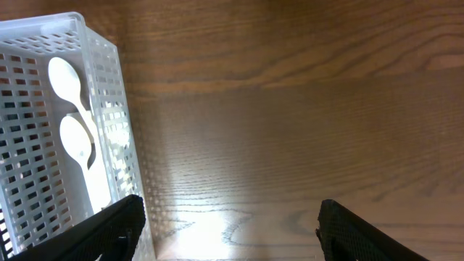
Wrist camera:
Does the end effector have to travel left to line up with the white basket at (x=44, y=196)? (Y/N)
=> Y.
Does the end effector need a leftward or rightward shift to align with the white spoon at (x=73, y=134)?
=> Left.
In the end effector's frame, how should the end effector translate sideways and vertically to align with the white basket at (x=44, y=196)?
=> Left by 234 millimeters, down by 128 millimeters.
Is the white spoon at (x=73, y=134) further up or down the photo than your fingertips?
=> Up.
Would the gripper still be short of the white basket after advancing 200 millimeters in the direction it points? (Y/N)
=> N.
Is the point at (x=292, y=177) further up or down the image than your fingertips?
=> Up.
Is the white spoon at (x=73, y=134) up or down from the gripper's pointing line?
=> Down.
